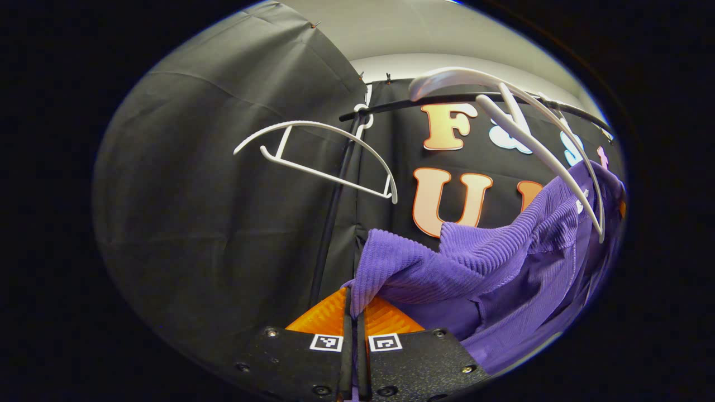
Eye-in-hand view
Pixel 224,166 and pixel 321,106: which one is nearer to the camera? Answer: pixel 224,166
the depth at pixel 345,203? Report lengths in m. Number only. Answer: 0.722
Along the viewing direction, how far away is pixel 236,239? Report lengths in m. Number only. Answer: 0.345
